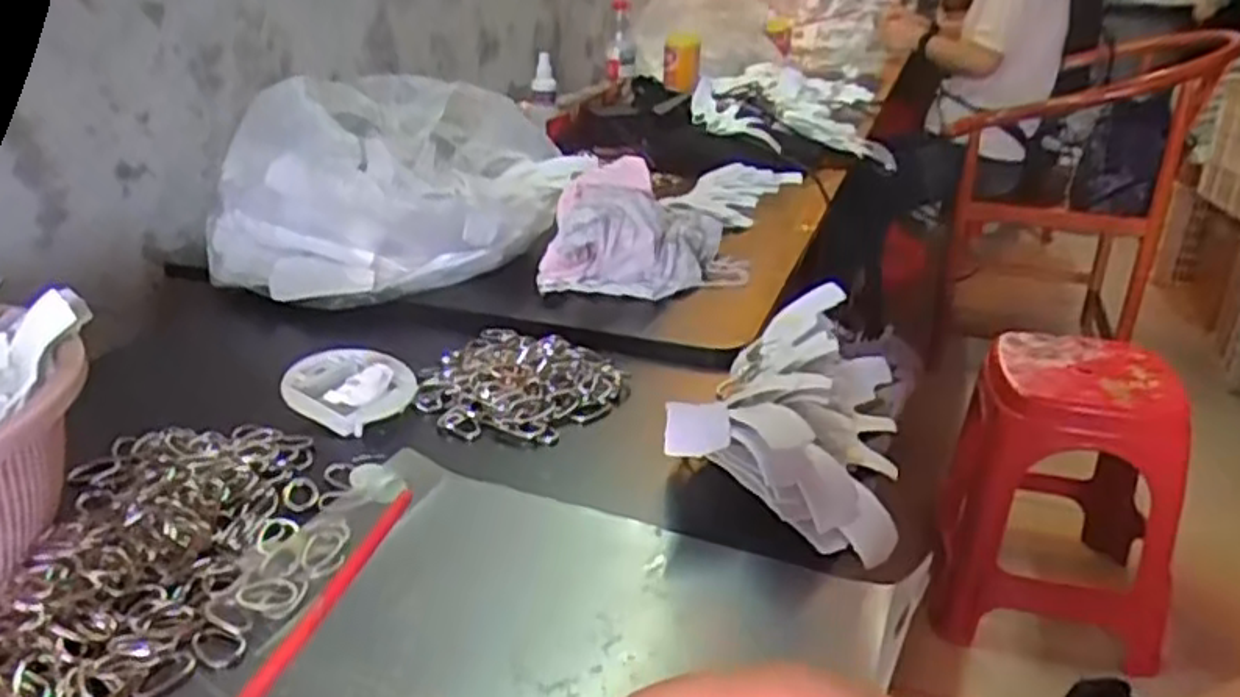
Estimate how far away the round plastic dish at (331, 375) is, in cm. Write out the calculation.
Edges: (279, 392), (417, 392)
Actual size ≈ 9.6 cm
Apparent size = 417 - 279 = 138 px
Focal length ≈ 880 px
Depth = focal length × actual size / apparent size = 880 × 9.6 / 138 = 61.2 cm
